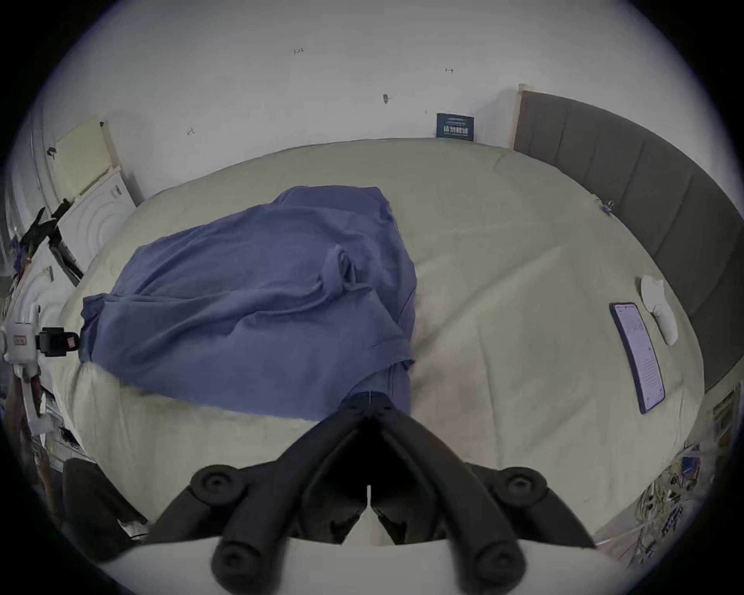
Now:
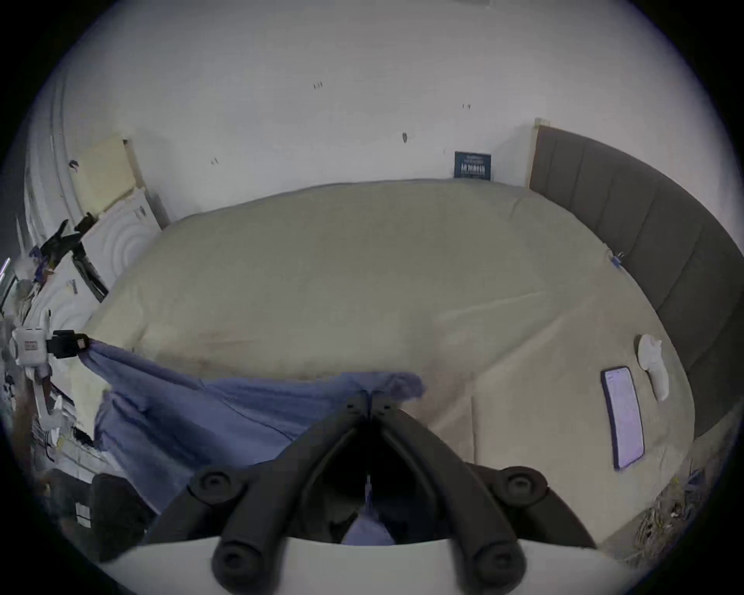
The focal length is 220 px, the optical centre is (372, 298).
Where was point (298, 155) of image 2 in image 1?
[276, 118]
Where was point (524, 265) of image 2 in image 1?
[513, 201]
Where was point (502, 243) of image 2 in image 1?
[488, 183]
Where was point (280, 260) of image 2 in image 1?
[252, 205]
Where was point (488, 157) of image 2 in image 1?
[471, 119]
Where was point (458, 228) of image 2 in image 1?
[441, 171]
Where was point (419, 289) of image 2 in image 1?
[402, 216]
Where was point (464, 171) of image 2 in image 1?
[446, 131]
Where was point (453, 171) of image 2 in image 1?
[435, 131]
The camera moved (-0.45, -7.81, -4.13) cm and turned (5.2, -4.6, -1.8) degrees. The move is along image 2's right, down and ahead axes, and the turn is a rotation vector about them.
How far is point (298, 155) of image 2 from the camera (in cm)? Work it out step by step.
In image 1: (276, 118)
Lens distortion: too large to triangulate
Estimated depth ~ 82.9 cm
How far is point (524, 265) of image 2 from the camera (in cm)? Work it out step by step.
In image 1: (513, 201)
Lens distortion: too large to triangulate
Estimated depth ~ 36.8 cm
